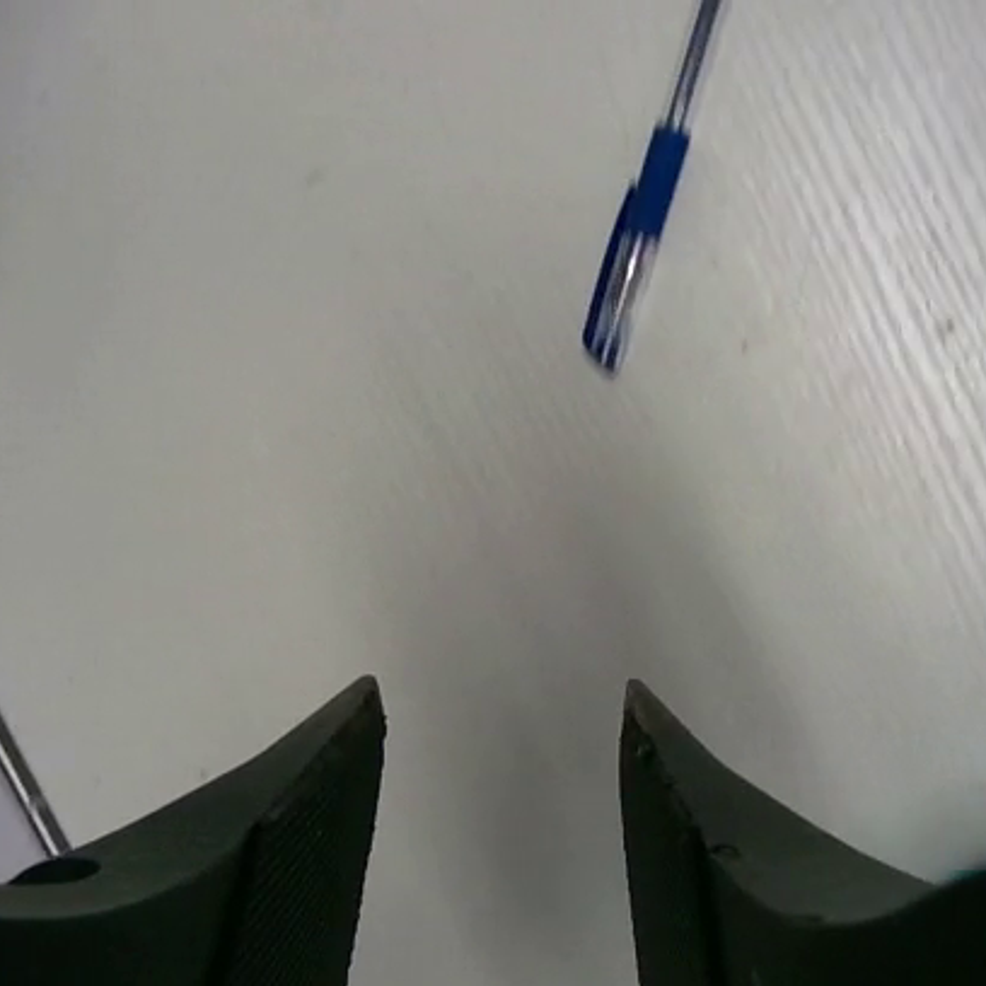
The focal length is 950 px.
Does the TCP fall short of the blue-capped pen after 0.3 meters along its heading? no
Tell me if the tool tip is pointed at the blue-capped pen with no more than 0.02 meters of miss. no
